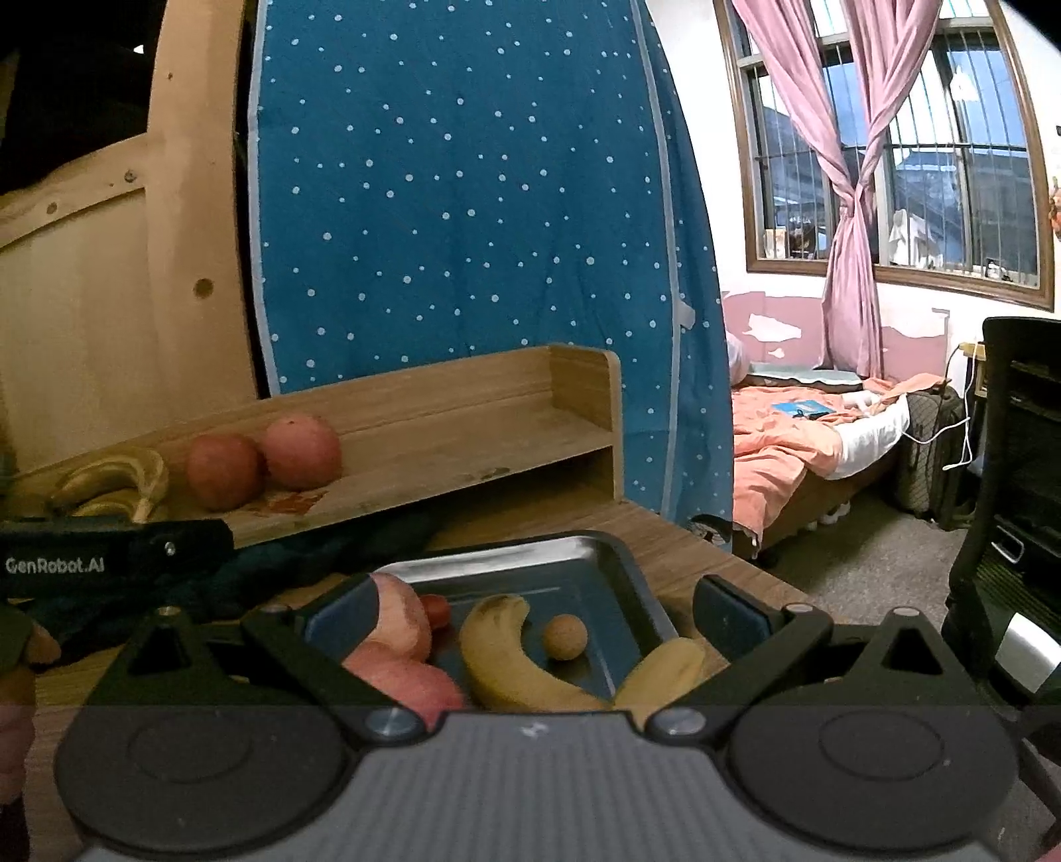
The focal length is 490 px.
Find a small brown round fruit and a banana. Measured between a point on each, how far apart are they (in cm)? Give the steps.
Small brown round fruit: pixel (565, 638), depth ≈ 26.7 cm
Banana: pixel (506, 680), depth ≈ 22.5 cm
Difference across the image ≈ 3.2 cm
Depth difference = 26.7 - 22.5 = 4.2 cm
Straight-line distance = √(difference across the image² + depth difference²) = √(3.2² + 4.2²) = 5.3 cm
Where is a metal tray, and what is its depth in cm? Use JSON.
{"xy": [587, 575], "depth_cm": 34.7}
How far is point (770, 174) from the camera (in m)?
2.25
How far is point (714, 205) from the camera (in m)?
2.48
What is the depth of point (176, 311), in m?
0.34
